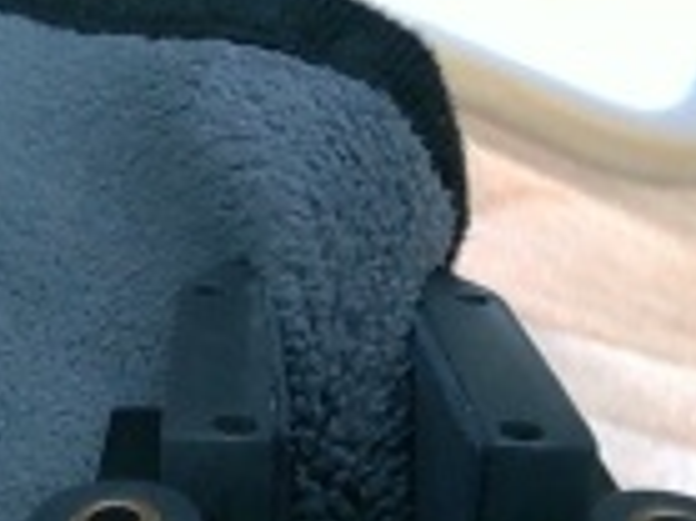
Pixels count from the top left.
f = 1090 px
Operator: Which one is more distant from the lens: the spot at (473, 117) or the spot at (57, 112)?
Robot: The spot at (473, 117).
Operator: quick q: the spot at (673, 363) farther from cam than the spot at (538, 443)? Answer yes or no.
Robot: Yes.
Operator: Guess how far the spot at (683, 187) is from the lens. I need it in cm.
Robot: 17.6 cm.
Operator: depth from camera for the spot at (232, 117)
I need it in cm.
Robot: 11.3 cm.
Operator: How far away from the viewer does the spot at (162, 137) sit? I need it in cm.
Robot: 11.8 cm.
